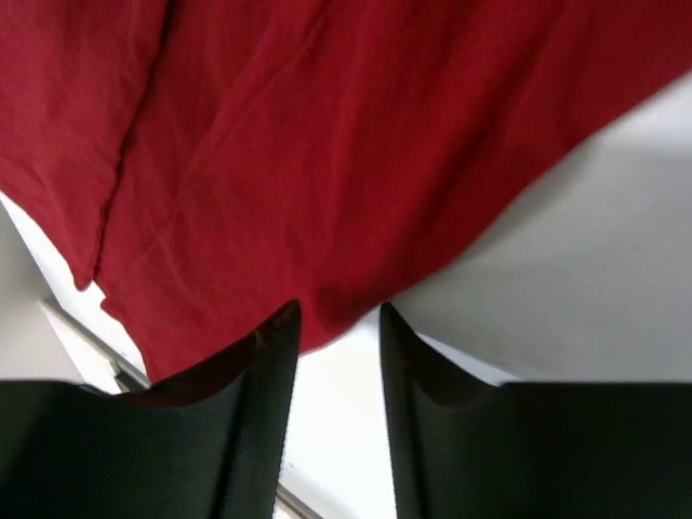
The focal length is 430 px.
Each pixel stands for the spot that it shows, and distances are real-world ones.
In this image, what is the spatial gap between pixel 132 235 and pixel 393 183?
0.199 m

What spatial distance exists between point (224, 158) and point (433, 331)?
94 mm

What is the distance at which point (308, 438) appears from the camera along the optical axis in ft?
0.798

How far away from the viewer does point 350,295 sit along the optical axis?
0.139m

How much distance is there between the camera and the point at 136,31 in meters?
0.154

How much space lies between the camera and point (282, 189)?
0.463 ft

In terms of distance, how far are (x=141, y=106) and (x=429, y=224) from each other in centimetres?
14.2

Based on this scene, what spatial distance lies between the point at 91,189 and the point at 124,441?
0.252m

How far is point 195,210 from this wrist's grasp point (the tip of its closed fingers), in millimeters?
80

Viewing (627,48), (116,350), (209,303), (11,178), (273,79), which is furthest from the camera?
(116,350)

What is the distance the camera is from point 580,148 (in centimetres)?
8.8

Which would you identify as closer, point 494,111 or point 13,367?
point 494,111

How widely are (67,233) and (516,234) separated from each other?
1.125 feet

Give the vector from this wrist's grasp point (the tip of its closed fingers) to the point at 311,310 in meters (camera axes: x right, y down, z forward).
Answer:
(-0.010, 0.001, 0.009)

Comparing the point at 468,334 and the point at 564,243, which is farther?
the point at 468,334

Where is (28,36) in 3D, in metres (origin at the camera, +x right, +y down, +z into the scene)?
(-0.169, -0.114, 0.217)

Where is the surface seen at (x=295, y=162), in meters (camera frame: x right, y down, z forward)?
(-0.019, -0.029, 0.132)

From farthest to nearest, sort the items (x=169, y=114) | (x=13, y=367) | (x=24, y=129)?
(x=13, y=367), (x=24, y=129), (x=169, y=114)

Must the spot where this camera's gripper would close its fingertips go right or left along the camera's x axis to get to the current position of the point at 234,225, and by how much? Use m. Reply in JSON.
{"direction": "left", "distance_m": 0.042}

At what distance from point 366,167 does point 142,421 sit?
0.277ft

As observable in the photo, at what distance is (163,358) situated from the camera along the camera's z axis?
1.031ft

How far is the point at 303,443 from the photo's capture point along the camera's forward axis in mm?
253

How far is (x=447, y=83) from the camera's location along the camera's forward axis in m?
0.094

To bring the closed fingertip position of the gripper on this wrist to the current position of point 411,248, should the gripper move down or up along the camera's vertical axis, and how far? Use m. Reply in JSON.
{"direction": "up", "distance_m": 0.021}

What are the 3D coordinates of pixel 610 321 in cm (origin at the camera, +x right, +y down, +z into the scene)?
(6.1, 1.6, 10.1)

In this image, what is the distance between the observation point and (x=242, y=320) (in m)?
0.199
